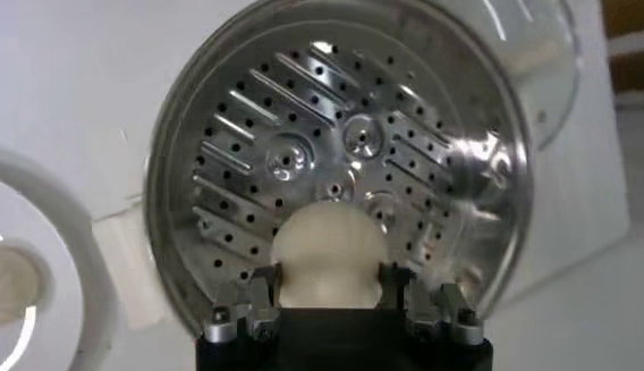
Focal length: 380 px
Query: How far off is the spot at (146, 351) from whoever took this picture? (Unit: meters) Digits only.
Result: 0.444
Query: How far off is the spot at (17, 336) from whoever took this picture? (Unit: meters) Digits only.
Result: 0.396
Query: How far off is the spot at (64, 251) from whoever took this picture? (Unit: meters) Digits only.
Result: 0.391
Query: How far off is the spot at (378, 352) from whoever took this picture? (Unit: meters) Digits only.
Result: 0.142
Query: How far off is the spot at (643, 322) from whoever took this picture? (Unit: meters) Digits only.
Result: 0.502
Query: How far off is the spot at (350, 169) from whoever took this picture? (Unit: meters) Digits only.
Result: 0.333
